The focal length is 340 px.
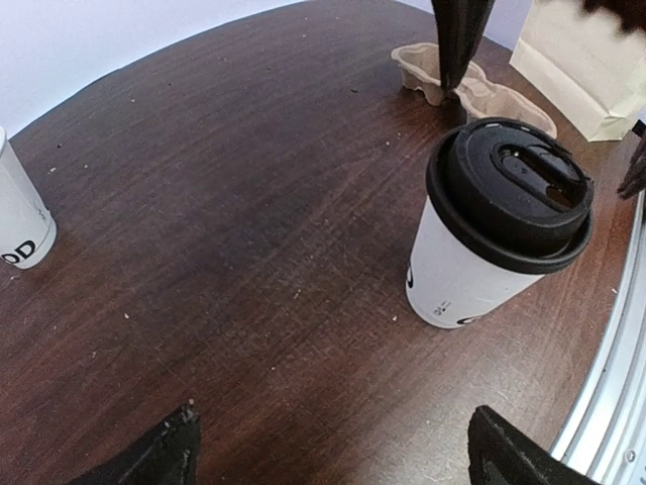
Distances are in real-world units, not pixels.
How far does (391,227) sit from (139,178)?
0.241 m

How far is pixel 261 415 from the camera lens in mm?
191

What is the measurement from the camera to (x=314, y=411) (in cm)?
19.5

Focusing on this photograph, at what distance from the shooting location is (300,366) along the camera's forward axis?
0.210 meters

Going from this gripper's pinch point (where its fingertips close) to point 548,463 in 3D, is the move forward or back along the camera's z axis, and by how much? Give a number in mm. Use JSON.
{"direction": "back", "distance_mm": 37}

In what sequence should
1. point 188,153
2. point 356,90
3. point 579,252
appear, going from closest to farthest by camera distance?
point 579,252
point 188,153
point 356,90

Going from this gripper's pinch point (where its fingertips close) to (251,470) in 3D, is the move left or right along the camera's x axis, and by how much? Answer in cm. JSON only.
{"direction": "left", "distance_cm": 4.9}

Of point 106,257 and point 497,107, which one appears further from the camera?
point 497,107

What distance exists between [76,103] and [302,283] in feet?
1.470

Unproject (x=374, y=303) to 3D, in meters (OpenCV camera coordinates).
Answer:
(0.030, 0.036, 0.236)

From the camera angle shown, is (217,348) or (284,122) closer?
(217,348)

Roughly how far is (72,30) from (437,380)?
25.34 inches

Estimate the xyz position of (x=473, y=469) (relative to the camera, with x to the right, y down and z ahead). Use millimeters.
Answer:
(44, 67, 84)

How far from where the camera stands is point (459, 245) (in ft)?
0.466

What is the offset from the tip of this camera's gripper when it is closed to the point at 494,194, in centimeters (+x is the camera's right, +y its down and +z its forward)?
(6.4, -7.6, 3.2)

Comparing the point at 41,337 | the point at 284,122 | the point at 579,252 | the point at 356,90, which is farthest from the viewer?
the point at 356,90

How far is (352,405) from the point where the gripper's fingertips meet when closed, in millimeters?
114

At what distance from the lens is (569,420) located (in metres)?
0.189

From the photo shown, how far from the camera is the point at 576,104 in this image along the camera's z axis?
37.9 centimetres

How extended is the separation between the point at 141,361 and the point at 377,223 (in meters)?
0.206

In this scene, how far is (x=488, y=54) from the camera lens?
0.493 meters

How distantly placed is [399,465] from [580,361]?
16.9 cm

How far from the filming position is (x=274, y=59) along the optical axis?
1.373 ft

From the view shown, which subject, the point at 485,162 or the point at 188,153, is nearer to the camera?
the point at 485,162

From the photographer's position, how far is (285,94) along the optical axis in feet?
1.205

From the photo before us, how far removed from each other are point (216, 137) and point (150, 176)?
3.05 inches

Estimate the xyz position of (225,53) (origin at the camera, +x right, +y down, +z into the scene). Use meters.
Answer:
(-0.158, -0.296, 0.430)
